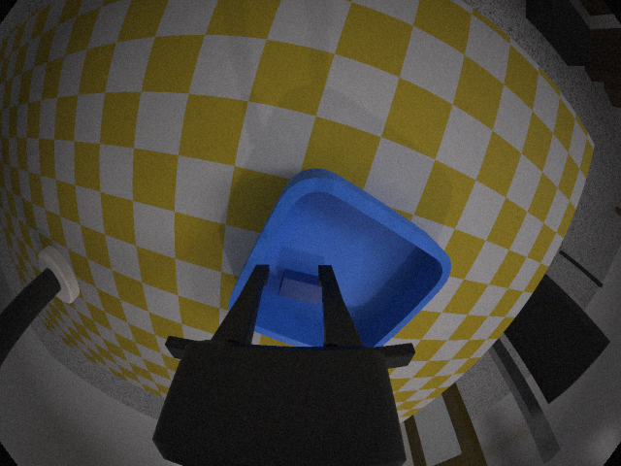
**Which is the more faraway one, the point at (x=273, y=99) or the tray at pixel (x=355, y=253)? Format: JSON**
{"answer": "tray at pixel (x=355, y=253)"}

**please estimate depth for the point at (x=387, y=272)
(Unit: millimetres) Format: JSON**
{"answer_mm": 188}

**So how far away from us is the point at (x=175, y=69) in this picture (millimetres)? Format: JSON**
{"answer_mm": 118}

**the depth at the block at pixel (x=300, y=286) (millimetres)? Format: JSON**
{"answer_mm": 177}

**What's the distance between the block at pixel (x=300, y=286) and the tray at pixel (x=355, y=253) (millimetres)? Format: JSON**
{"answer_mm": 50}

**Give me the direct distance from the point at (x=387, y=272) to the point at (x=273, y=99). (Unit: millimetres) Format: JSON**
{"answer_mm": 160}

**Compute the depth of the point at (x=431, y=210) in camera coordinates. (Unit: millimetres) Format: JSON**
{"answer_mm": 167}

